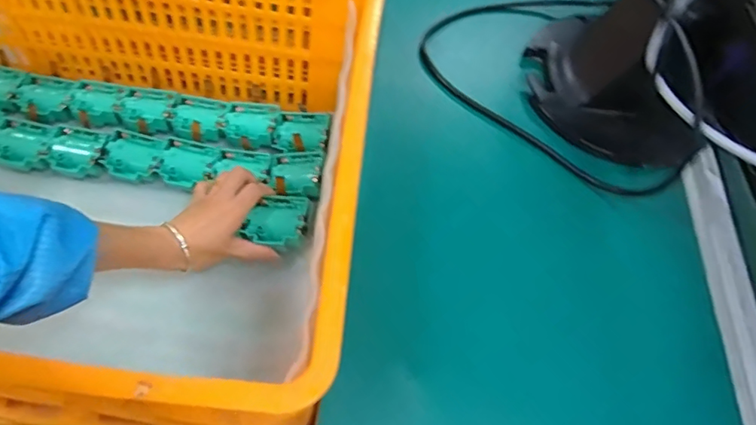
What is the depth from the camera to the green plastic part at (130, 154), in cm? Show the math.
Edges: (104, 150), (158, 165)
Actual span across the view ≈ 7.7 cm
Span in the image = √((158 − 104)² + (165 − 150)²) = 56 px
Focal length ≈ 530 px
Distance = focal length × actual span ÷ span in the image = 530 × 7.7 ÷ 56 = 72.9 cm
